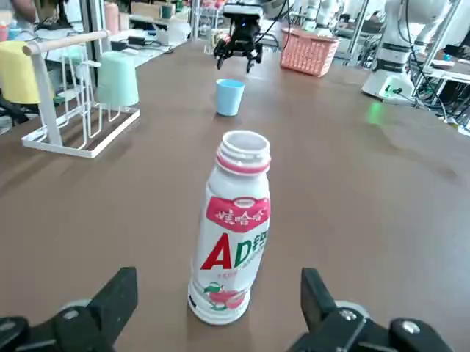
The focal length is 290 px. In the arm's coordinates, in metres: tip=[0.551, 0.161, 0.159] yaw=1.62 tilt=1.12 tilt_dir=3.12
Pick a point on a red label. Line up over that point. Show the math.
Red label: pixel (240, 214)
Where the gripper would land: below the picture
Offset right in the picture ≈ 0.012 m
Offset up in the picture ≈ 0.061 m
Picture right, in the arm's axes = (cos(yaw), sin(yaw)) = (cos(1.62), sin(1.62)) = (-0.049, 0.999)
Picture up, in the arm's axes = (-sin(yaw), cos(yaw)) = (-0.999, -0.049)
Move = offset right × picture right + offset up × picture up = 0.012 × (-0.049, 0.999) + 0.061 × (-0.999, -0.049) = (-0.062, 0.009) m
Goal = tip + move = (0.551, 0.161) + (-0.062, 0.009) = (0.489, 0.170) m
Distance to move = √((-0.062)² + 0.009²) = 0.063 m
Lined up to begin with (within 0.02 m)? 0.063 ≥ 0.02, so no
